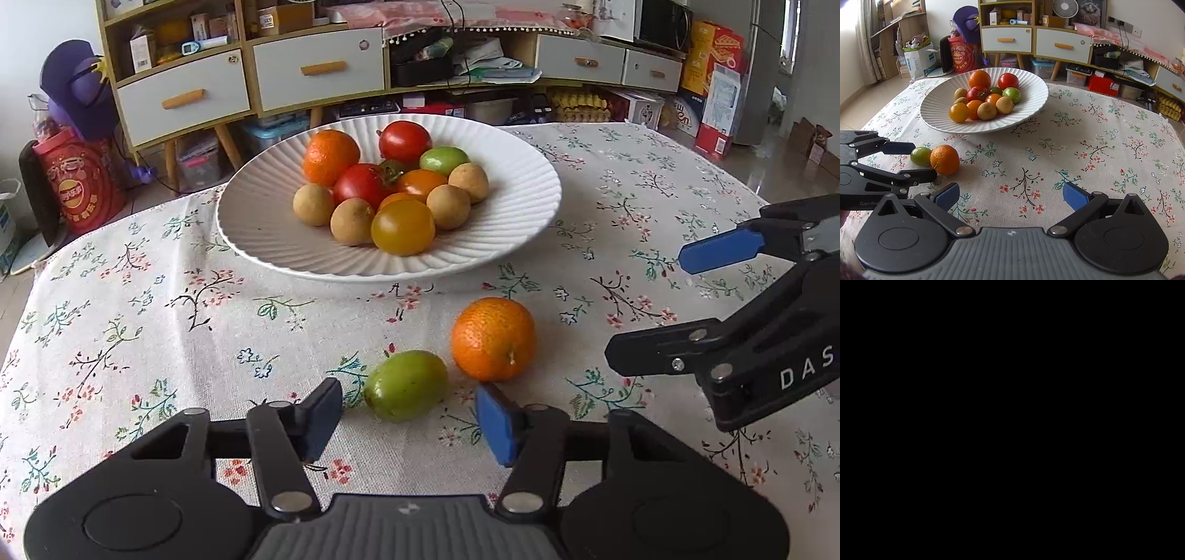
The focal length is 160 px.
Given point (1097,201) and the plate at (1027,98), return the one closer to the camera. Answer: point (1097,201)
How far is point (935,211) to the plate at (1027,98), in centimetres? Number only. Answer: 21
Now determine: point (935,127) or point (912,47), which is farther from the camera? Answer: point (912,47)
Quick one: depth of point (1058,89), in centimetres? Number only. Answer: 31
I'm wondering how far point (1097,201) is from point (935,127). Report lengths in centimetres. Number only. Answer: 18
Which is the closer of the two, point (1040,58) or point (935,211)? Answer: point (935,211)
How long would a straight line from point (912,47) to point (1058,89) be, in centimetres? Number only. Answer: 144
Judge whether point (1063,133) lies more than 10 centimeters away from the camera. Answer yes or no. Answer: Yes.
